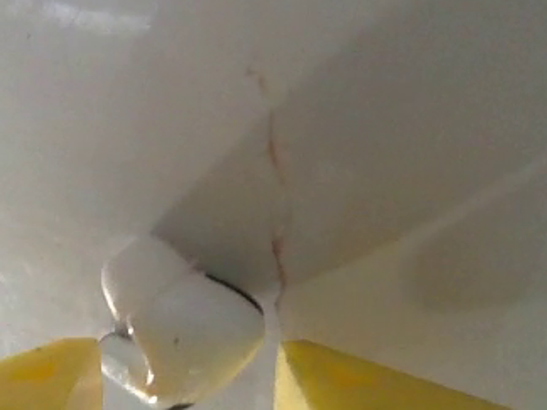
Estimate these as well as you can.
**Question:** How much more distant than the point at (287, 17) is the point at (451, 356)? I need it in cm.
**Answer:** 2.4 cm.

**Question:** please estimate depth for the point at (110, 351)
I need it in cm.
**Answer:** 9.2 cm.

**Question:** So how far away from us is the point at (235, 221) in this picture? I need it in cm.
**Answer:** 8.7 cm.

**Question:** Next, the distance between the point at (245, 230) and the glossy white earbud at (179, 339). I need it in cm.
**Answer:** 1.7 cm.

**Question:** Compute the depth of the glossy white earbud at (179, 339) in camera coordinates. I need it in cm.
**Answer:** 8.9 cm.

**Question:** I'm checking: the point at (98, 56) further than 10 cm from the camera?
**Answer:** Nope.

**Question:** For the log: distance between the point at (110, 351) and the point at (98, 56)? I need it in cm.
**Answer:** 4.1 cm.

